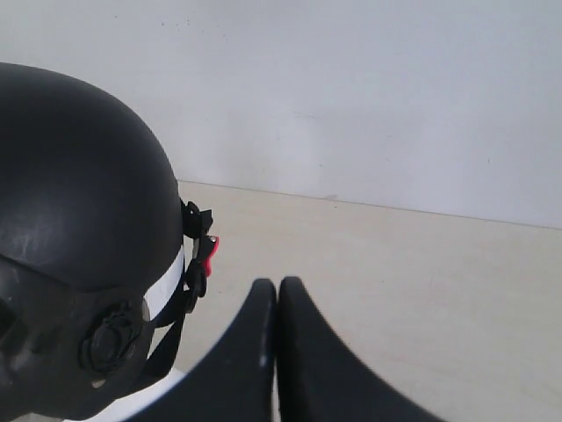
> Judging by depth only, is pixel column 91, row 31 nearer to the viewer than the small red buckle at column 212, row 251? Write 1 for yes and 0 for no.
0
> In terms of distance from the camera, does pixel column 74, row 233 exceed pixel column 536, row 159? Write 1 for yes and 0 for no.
0
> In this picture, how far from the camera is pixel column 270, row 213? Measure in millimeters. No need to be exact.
702
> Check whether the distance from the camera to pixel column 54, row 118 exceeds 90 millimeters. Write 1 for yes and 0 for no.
1
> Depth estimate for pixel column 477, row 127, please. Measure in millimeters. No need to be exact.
528
